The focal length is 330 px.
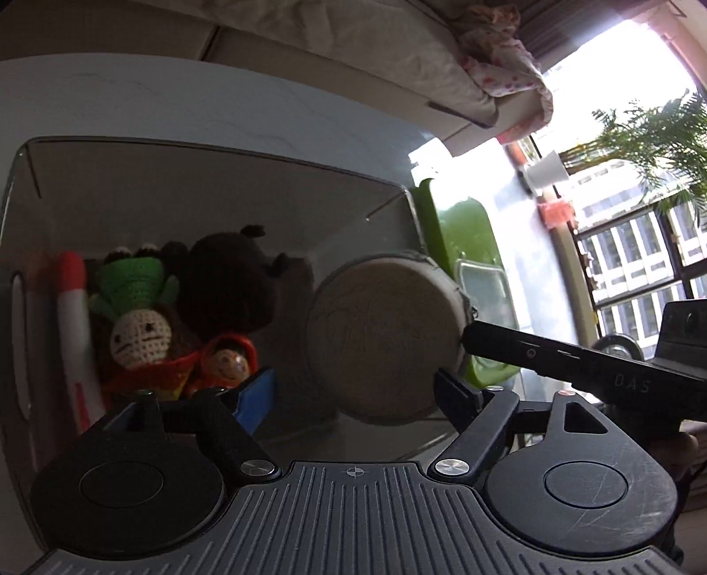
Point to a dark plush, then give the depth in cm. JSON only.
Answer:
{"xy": [230, 283], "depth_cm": 23.5}

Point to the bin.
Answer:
(221, 151)

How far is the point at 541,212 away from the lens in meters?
2.55

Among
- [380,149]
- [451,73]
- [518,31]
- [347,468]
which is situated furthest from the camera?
[518,31]

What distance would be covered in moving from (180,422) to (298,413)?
0.24 meters

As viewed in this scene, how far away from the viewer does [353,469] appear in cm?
6.4

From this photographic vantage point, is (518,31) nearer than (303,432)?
No

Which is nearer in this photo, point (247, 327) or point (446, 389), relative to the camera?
point (446, 389)

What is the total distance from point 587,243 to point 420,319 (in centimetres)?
310.4

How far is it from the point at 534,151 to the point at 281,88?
2.92 m

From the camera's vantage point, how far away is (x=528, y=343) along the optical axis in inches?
7.27

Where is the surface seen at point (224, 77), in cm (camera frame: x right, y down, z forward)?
(-18.0, -29.5, 36.3)

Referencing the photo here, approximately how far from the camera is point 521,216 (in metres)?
2.16

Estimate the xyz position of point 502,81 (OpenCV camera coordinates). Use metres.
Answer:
(0.571, -0.811, 1.005)

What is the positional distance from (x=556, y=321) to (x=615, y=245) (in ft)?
3.40

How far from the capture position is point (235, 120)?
1.171 feet

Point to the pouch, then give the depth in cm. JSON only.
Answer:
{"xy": [385, 341], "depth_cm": 18.7}

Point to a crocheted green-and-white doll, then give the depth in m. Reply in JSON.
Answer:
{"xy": [137, 319], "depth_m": 0.187}

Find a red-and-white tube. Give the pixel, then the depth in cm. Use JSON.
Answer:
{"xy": [73, 310], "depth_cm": 17.6}

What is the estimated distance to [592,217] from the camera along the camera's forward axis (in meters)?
2.33

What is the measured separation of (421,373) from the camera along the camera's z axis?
0.606 ft

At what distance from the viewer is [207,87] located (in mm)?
341
